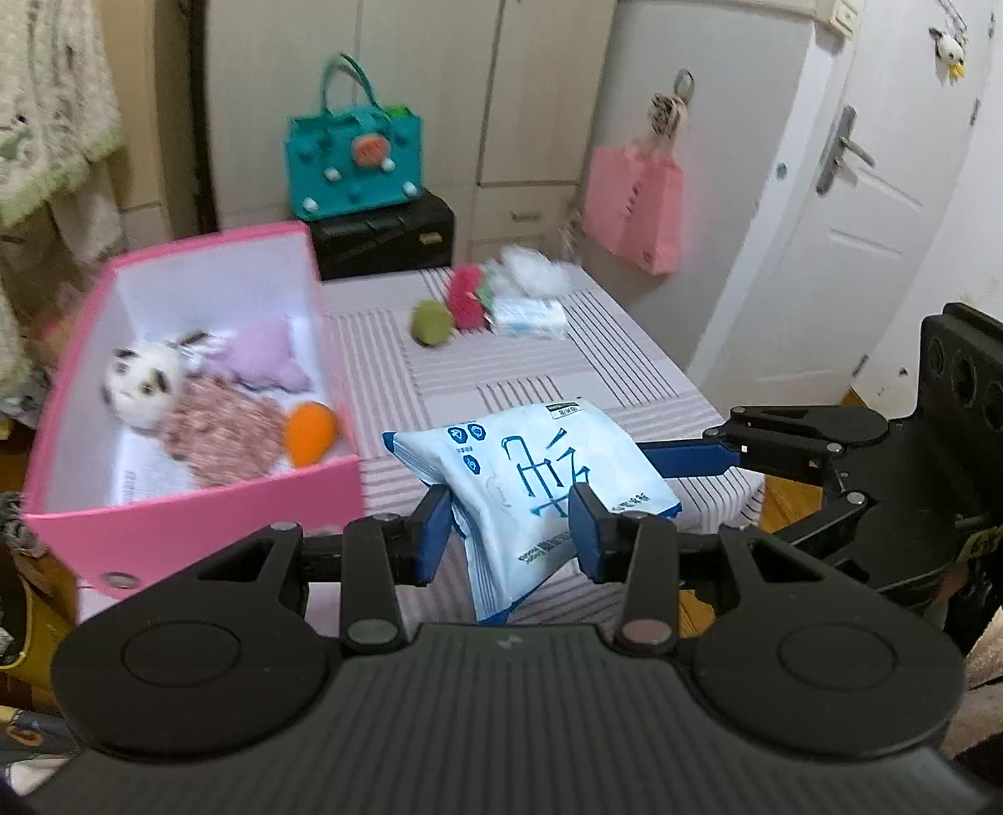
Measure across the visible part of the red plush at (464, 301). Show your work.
Actual size ≈ 6.8 cm
Opposite edges: (462, 265), (467, 331)
Size in pixels = √((467 − 462)² + (331 − 265)²) = 66 px
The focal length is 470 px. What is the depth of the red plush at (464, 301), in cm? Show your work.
Distance from the camera = focal length × actual size / size in pixels = 470 × 6.8 / 66 = 48.4 cm
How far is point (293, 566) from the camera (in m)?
0.08
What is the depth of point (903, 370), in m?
1.25
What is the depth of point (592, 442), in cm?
19.9
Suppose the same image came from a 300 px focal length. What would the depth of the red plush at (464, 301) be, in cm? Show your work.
Distance from the camera = focal length × actual size / size in pixels = 300 × 6.8 / 66 = 30.9 cm
